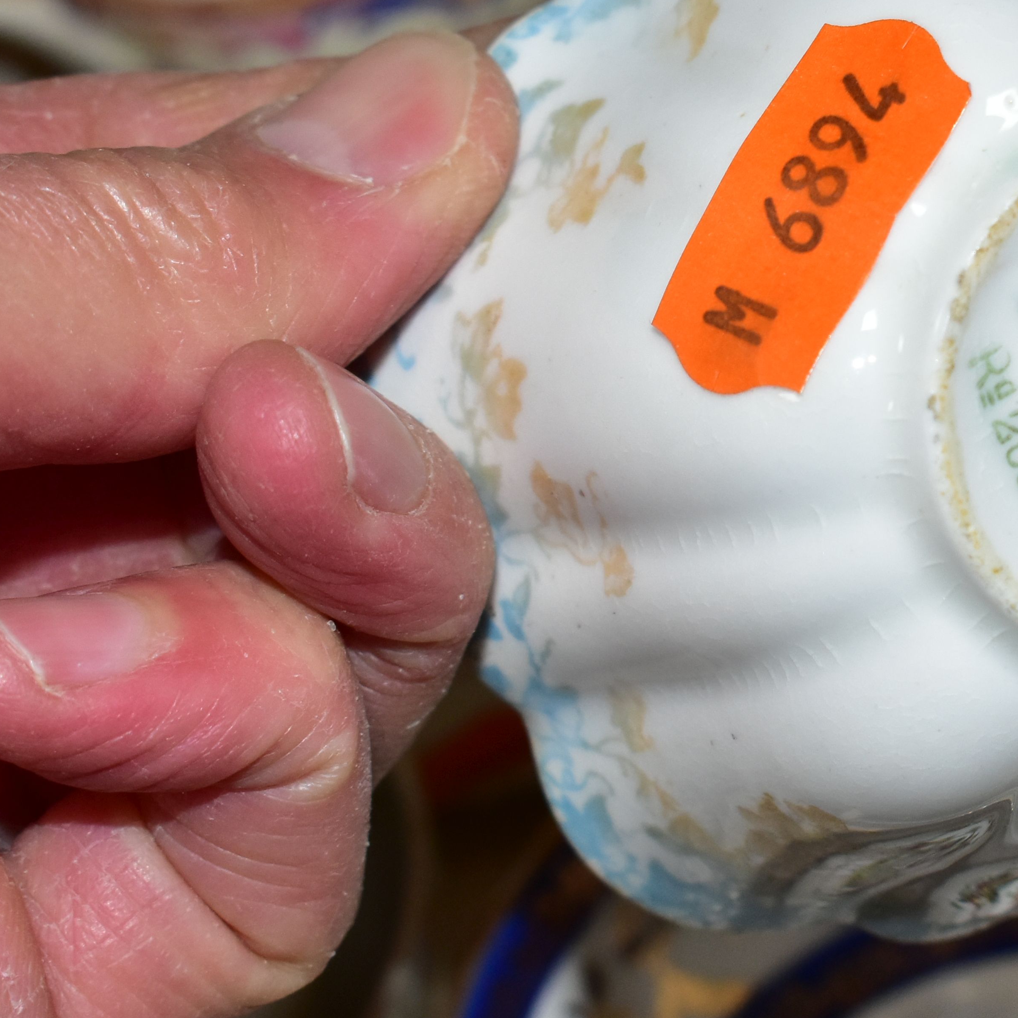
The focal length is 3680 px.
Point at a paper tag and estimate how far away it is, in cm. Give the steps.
Position in the image: (809, 206)
Endpoints: (697, 384), (919, 28)
Size in the image = sqrt((919 - 697)^2 + (384 - 28)^2) = 420 px
Actual size: about 2.7 cm
Depth = focal length * actual size / size in the image = 3680 * 2.7 / 420 = 23.7 cm
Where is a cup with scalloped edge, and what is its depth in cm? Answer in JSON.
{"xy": [974, 366], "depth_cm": 23.9}
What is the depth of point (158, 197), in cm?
24.8
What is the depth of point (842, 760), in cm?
24.4
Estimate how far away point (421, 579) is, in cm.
24.8
